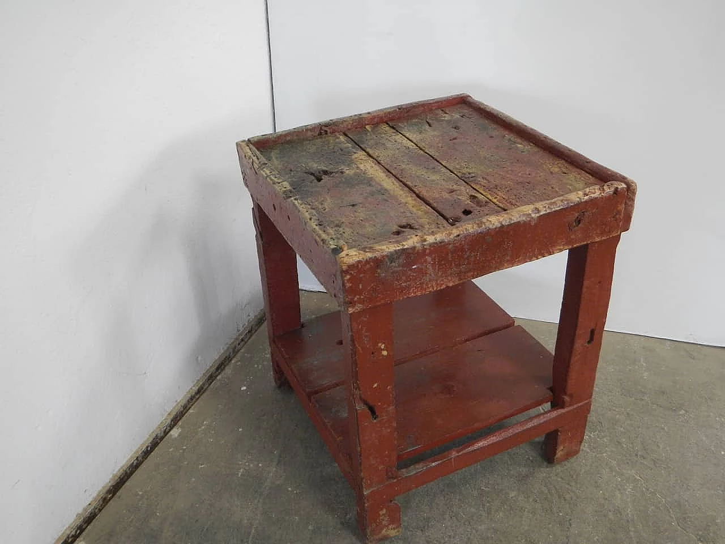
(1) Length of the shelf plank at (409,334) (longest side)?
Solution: ~1.5 ft.
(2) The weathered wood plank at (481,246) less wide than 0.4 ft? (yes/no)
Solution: Yes.
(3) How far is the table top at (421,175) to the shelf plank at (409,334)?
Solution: ~1.4 ft.
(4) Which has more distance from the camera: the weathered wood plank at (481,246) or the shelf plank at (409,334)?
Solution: The shelf plank.
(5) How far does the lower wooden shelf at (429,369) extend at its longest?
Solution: ~1.6 ft.
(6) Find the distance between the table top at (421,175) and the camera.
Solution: ~5.8 ft.
